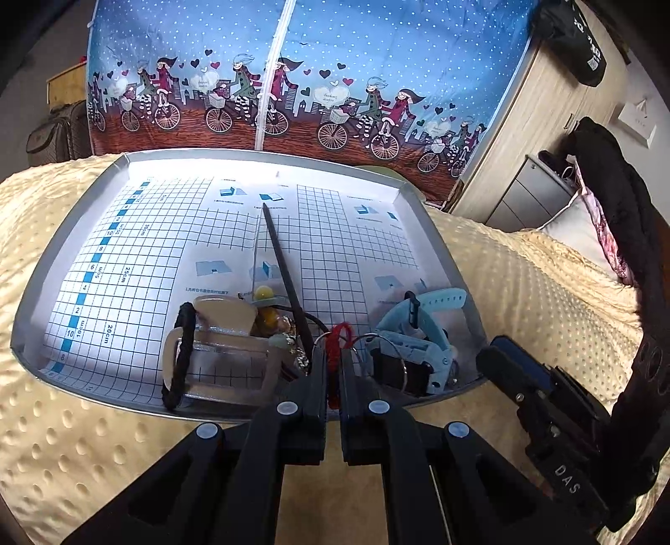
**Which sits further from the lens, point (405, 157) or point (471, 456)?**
point (405, 157)

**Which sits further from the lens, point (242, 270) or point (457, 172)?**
point (457, 172)

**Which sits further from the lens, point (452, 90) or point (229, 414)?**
point (452, 90)

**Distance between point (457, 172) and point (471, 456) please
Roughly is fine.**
108 centimeters

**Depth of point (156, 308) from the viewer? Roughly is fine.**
15 centimeters

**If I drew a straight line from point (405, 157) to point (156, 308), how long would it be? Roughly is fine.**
87 centimeters

